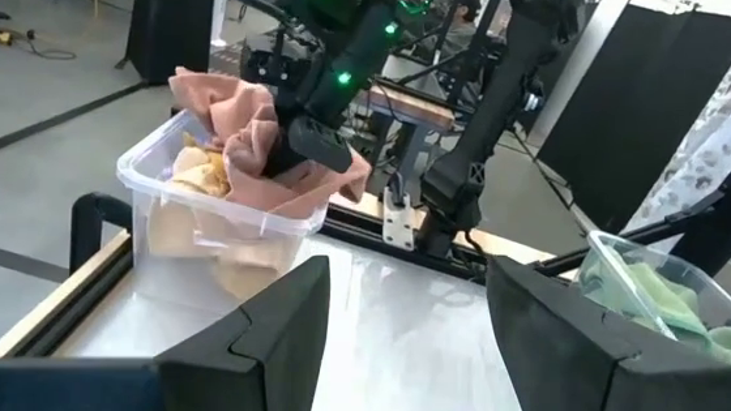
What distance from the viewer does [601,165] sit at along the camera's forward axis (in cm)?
365.6

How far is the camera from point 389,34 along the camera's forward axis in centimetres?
36.5

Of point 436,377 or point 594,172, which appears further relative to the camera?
point 594,172

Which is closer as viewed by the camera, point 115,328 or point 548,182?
point 115,328

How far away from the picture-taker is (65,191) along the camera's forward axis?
1922 mm

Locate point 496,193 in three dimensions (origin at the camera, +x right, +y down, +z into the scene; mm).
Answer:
(1111, -100, 3553)

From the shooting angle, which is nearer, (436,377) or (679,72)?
(436,377)

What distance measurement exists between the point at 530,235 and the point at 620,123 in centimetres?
143.5

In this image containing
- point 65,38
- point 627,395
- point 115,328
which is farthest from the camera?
point 65,38

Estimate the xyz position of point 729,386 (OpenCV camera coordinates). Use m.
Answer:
(0.038, 0.019, 0.043)

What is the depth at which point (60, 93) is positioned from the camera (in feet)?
8.766

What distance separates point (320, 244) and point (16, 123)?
8.064ft

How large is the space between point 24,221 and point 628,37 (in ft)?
15.086

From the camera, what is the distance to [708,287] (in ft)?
1.865

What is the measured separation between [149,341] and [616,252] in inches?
22.99

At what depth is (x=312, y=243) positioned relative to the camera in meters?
0.623

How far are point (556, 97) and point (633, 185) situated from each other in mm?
1939

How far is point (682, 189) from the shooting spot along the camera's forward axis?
264.6cm

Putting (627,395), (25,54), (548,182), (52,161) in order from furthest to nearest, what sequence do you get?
(548,182), (25,54), (52,161), (627,395)

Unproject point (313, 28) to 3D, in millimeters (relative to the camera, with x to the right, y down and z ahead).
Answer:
(-42, -145, 344)

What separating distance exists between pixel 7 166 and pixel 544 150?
4566mm

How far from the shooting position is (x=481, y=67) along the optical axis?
186.9 centimetres

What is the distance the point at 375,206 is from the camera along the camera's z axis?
75.6 centimetres
